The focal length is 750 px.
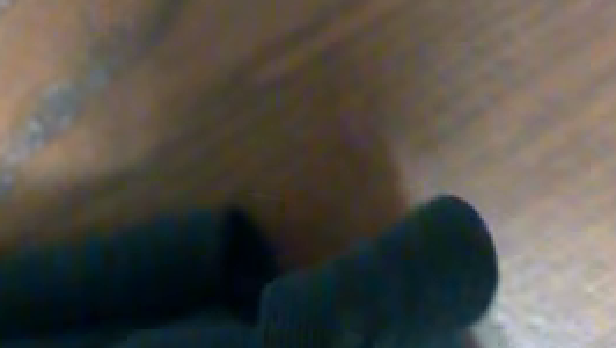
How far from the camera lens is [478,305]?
13.0 cm

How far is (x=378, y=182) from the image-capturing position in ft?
0.45

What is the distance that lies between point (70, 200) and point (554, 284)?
0.09m

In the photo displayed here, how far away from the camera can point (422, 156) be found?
5.34 inches

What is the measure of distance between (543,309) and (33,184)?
0.317 ft

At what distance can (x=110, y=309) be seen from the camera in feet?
0.44

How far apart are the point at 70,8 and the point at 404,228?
72mm

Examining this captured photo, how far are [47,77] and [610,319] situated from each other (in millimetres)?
111

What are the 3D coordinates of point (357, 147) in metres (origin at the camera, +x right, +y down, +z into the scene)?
(0.009, -0.005, 0.136)

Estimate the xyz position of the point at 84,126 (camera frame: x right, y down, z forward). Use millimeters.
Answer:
(-42, -9, 138)

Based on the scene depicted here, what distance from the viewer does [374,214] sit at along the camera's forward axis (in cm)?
13.7

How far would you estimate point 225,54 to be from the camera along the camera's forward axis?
0.14 m

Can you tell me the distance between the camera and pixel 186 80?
136mm

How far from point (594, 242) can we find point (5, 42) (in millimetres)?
113

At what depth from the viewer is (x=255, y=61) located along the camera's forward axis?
135 millimetres

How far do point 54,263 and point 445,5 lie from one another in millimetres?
84

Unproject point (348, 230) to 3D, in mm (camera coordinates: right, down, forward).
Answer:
(7, 10, 138)

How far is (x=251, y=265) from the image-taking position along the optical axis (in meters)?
0.14
